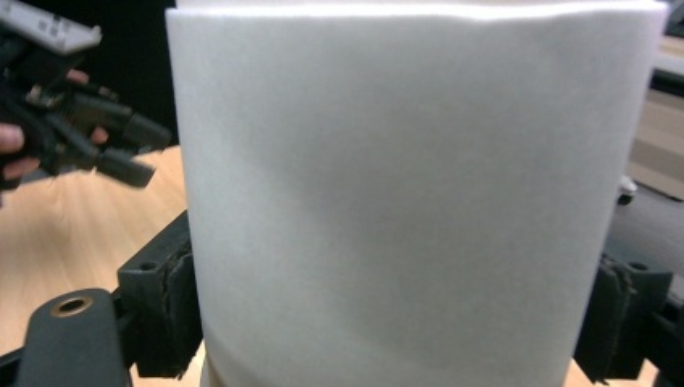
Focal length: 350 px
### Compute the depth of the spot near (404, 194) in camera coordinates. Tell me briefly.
47 mm from the camera.

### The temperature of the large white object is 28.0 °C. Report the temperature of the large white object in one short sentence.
The large white object's temperature is 28.0 °C.

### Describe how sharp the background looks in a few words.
Blurry and out of focus

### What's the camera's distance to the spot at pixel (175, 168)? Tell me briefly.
Roughly 506 mm from the viewpoint.

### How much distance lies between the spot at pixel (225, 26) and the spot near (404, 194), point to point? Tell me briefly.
That's roughly 32 mm.

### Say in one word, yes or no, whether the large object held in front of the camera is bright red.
No

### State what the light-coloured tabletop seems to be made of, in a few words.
Wood or wood-look laminate

